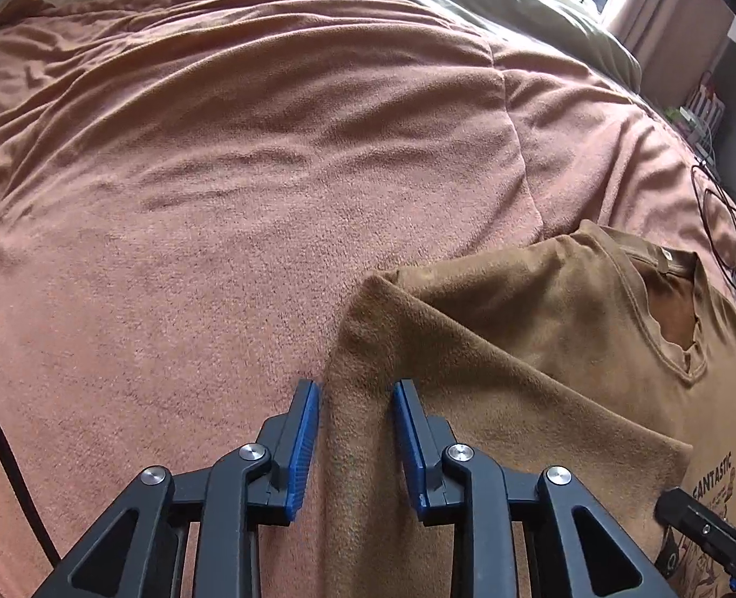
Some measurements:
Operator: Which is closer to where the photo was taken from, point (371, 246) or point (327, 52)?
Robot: point (371, 246)
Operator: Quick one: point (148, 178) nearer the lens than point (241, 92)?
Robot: Yes.
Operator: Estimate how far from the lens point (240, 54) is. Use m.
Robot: 0.169
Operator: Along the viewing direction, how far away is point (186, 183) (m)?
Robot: 0.150
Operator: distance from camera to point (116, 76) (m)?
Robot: 0.156
